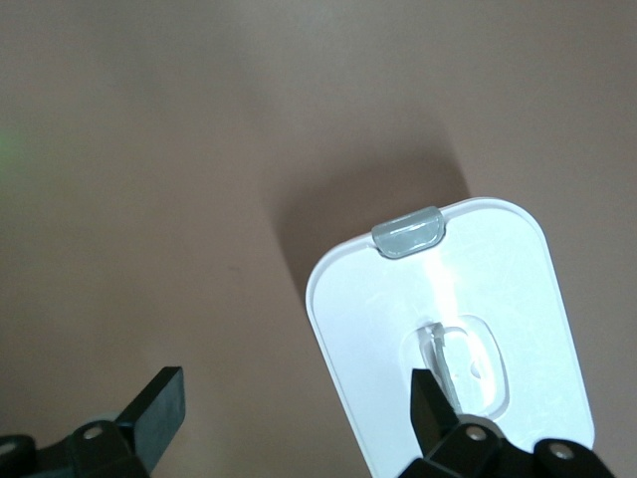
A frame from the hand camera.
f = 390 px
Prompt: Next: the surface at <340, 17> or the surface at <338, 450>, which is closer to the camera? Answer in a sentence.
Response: Comparing the surface at <340, 17> and the surface at <338, 450>, the smaller distance from the camera belongs to the surface at <340, 17>.

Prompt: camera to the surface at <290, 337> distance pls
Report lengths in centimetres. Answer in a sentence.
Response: The estimated depth of the surface at <290, 337> from the camera is 55.3 centimetres.

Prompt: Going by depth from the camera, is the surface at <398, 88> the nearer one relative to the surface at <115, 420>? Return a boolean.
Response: False

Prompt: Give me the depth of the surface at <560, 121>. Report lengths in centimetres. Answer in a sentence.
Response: The camera is separated from the surface at <560, 121> by 47.7 centimetres.

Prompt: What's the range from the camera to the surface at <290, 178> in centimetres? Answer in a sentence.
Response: The surface at <290, 178> lies at roughly 50.6 centimetres from the camera.

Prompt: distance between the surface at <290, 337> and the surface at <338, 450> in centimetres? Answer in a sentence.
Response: The 3D distance between the surface at <290, 337> and the surface at <338, 450> comes to 20.1 centimetres.

